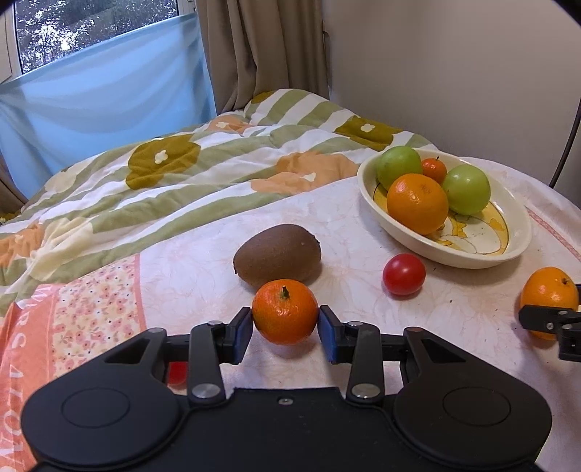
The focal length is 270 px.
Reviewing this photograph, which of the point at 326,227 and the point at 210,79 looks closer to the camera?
the point at 326,227

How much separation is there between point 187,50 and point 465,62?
4.020 ft

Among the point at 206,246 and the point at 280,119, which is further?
the point at 280,119

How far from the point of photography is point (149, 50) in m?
0.90

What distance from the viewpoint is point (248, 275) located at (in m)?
0.19

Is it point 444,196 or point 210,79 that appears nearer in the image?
point 444,196

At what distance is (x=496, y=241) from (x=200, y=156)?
728mm

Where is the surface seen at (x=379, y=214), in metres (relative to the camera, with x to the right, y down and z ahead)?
(0.077, -0.031, 0.214)

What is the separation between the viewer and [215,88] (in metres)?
1.06

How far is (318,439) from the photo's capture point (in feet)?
0.14

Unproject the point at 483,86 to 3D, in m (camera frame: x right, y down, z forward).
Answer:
(0.666, -0.560, 0.600)

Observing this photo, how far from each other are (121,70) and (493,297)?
1490 millimetres

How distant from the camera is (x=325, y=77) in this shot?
4.007 feet

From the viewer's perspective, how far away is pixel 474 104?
67.2 cm

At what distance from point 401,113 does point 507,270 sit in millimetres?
1046

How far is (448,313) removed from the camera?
0.18m

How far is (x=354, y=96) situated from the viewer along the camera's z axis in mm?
1169

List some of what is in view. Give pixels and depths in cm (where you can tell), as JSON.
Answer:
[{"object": "tomato", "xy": [404, 274], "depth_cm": 18.3}, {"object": "window", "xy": [90, 27]}, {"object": "curtain", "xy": [261, 51], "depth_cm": 93.2}, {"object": "brown kiwi", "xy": [278, 255], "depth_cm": 19.3}, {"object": "flowered quilt", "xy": [163, 189], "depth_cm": 65.8}, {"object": "bowl", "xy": [508, 251]}]
